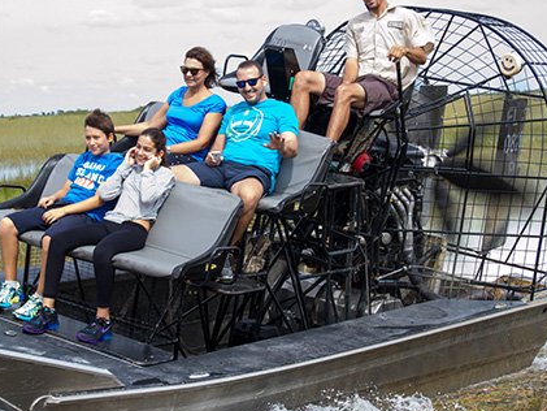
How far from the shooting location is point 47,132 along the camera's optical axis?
91.8 ft

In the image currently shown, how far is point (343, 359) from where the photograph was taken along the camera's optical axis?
518cm

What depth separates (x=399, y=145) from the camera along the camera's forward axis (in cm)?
652

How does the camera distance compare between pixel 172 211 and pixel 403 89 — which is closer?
pixel 172 211

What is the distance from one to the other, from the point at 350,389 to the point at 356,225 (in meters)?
1.34

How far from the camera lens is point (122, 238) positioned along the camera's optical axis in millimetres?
4987

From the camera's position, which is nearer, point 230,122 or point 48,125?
point 230,122

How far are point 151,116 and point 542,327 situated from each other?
3.98 metres

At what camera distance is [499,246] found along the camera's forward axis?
726cm

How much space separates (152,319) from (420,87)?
3291 millimetres

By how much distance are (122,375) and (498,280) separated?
4.41 meters

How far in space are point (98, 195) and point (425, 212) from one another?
352 centimetres

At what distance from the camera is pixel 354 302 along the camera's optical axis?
6.75 m

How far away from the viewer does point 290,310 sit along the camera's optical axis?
22.4ft

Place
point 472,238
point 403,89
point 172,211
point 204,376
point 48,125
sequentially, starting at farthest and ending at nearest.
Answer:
point 48,125 → point 472,238 → point 403,89 → point 172,211 → point 204,376

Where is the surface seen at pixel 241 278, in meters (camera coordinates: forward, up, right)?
(5.33, -0.50, -0.22)

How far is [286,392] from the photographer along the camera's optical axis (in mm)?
4919

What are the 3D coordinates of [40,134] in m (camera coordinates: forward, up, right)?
(26.87, 2.46, -8.07)

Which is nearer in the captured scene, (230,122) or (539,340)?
(230,122)

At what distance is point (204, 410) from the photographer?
15.0 feet

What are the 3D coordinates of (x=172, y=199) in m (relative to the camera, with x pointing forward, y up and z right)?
(5.36, 0.04, -0.70)

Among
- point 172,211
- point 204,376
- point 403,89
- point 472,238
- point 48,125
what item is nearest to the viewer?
point 204,376

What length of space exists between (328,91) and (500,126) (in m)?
1.69
